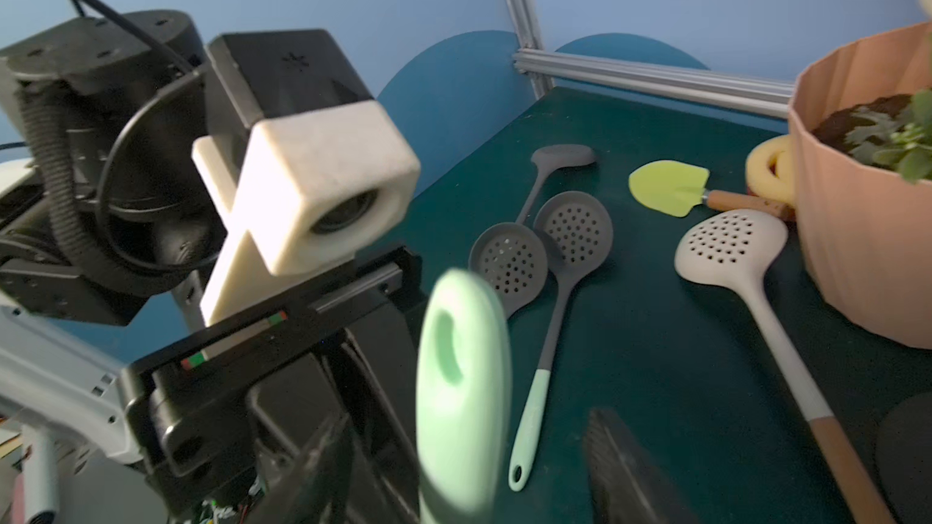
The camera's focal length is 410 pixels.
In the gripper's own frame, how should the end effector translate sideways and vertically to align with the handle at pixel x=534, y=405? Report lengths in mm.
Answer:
Right by 77mm, down by 266mm.
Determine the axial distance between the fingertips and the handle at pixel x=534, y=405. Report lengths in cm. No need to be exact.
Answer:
22cm.
